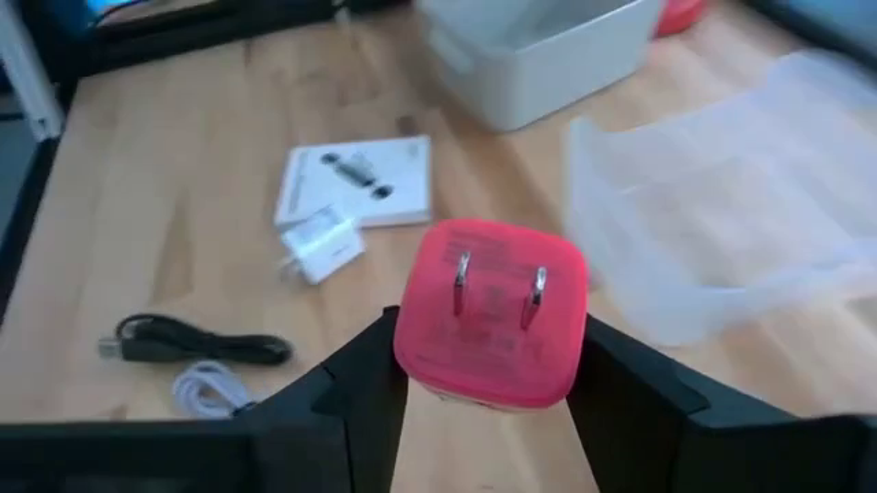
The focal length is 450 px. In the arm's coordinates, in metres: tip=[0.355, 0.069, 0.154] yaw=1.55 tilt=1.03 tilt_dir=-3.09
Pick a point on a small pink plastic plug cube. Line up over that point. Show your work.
Small pink plastic plug cube: at (492, 314)
Where the gripper would land: (489, 324)
Gap right in the image ≈ 0.001 m
Gap up in the image ≈ -0.013 m, ignoring height (the point only appears above the landing spot because of the viewpoint)
Image right, in the arm's axes = (cos(yaw), sin(yaw)) = (cos(1.55), sin(1.55)) = (0.021, 1.000)
Image up, in the arm's axes = (-sin(yaw), cos(yaw)) = (-1.000, 0.021)
Move = gap right × image right + gap up × image up = 0.001 × (0.021, 1.000) + (-0.013) × (-1.000, 0.021) = (0.013, 0.001) m
Goal = tip + move = (0.355, 0.069) + (0.013, 0.001) = (0.368, 0.070) m
Length of the move = √(0.013² + 0.001²) = 0.013 m
Lined up before the move (within 0.02 m)? 0.013 < 0.02, so yes
